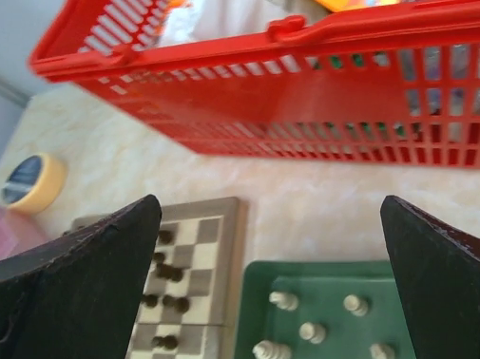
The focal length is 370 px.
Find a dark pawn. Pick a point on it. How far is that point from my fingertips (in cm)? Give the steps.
Where the fingertips would meet: pixel (270, 203), depth ≈ 14.9 cm
Dark pawn: pixel (167, 342), depth ≈ 38.3 cm
Ahead = object depth − fingertip depth = 38.3 − 14.9 = 23.4 cm
Right of the fingertips ≈ -11.3 cm
Down from the fingertips ≈ 17.6 cm
Distance = √(ahead² + right² + down²) = √(23.4² + (-11.3)² + 17.6²) = 31.4 cm
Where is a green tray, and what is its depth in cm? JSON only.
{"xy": [321, 285], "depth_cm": 38.0}
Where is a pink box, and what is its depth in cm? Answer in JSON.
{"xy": [7, 233], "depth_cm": 53.4}
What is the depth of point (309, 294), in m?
0.38
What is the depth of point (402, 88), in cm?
25.4
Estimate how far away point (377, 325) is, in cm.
34.1
